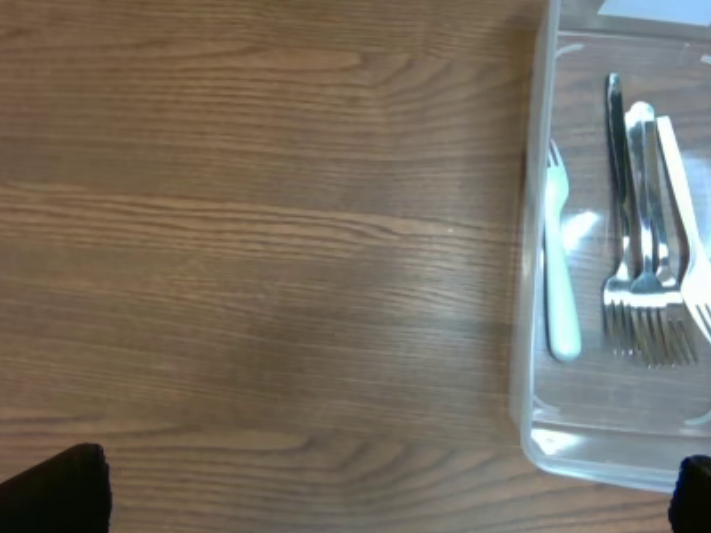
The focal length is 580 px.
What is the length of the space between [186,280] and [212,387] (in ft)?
0.261

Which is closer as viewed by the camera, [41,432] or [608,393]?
[608,393]

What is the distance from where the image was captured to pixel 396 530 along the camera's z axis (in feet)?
1.310

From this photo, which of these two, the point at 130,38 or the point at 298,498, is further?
the point at 130,38

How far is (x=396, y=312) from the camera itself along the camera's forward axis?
41.5cm

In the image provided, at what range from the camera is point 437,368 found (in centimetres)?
40.9

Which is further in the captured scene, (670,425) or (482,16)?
(482,16)

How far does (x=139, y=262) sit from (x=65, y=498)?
0.369m

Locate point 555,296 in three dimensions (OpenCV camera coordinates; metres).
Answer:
(0.140, 0.021, 0.396)

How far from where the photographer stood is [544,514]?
393 mm

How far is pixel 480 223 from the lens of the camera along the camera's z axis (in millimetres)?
418

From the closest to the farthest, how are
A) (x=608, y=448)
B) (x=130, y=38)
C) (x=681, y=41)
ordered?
1. (x=608, y=448)
2. (x=681, y=41)
3. (x=130, y=38)

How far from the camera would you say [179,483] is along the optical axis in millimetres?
414

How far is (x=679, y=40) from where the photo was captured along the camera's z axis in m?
0.416

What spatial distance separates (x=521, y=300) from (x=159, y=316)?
0.856ft

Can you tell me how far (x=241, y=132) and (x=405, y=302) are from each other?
175 mm

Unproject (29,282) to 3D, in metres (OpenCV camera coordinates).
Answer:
(-0.237, 0.012, 0.438)

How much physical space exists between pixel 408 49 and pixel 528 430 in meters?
0.287

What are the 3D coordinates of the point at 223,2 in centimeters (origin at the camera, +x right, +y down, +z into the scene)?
(-10.0, -20.2, 45.1)

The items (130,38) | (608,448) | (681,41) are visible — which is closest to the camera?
(608,448)

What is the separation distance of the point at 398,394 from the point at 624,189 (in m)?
0.219

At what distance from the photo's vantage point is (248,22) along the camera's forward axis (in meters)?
0.448

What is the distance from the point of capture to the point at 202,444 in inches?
16.38
